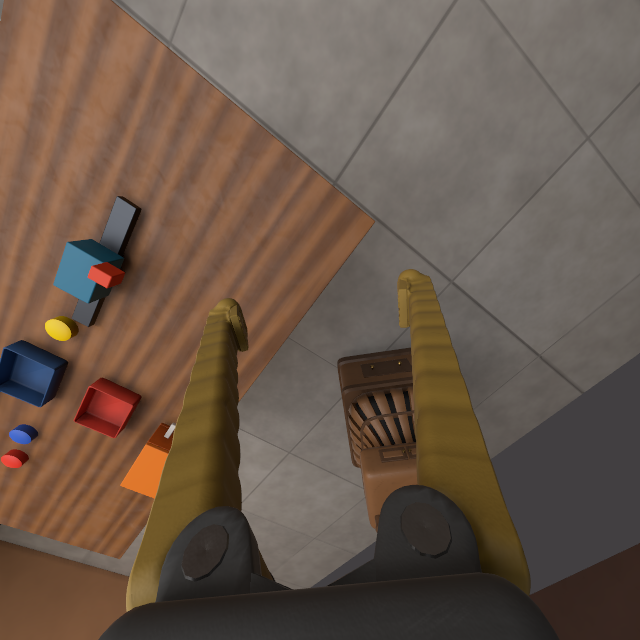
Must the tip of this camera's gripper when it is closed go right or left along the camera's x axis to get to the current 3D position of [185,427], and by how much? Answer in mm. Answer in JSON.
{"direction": "left", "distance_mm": 49}

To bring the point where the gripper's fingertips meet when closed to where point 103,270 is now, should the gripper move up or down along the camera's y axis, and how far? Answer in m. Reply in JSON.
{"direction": "up", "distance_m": 0.063}

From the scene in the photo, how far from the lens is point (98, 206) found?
44.4 centimetres

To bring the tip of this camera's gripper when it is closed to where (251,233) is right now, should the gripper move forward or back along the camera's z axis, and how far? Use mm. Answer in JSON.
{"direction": "forward", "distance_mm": 232}

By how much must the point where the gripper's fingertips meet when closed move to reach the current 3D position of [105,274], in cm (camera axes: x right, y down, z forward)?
(-33.6, -5.7, 15.9)

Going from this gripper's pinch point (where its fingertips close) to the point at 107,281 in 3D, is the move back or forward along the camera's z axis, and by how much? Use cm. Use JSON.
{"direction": "forward", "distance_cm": 16.3}

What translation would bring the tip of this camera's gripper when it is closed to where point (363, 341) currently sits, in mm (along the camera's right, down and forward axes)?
(260, 143, 1258)

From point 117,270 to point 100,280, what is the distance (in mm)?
29

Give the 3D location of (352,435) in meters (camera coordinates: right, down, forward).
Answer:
(0.163, 0.580, 1.255)

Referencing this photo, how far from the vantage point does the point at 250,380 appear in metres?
0.597

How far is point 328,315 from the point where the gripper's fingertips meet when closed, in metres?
1.189

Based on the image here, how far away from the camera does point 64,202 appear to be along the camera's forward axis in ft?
1.445

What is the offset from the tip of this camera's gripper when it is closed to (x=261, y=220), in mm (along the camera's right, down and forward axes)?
(-107, -168, 224)

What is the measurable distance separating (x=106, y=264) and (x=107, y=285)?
3.8cm

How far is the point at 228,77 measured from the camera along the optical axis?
1003mm

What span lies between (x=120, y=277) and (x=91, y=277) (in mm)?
36

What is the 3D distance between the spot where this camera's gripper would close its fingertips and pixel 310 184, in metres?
0.300

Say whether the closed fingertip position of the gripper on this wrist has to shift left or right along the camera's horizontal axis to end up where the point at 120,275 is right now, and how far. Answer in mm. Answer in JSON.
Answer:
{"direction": "left", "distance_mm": 329}

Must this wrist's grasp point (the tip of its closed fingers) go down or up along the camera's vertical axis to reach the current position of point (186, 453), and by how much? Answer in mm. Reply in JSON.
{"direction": "down", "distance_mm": 58}

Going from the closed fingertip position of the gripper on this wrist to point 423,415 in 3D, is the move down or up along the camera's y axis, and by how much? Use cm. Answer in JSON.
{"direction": "down", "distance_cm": 4.6}
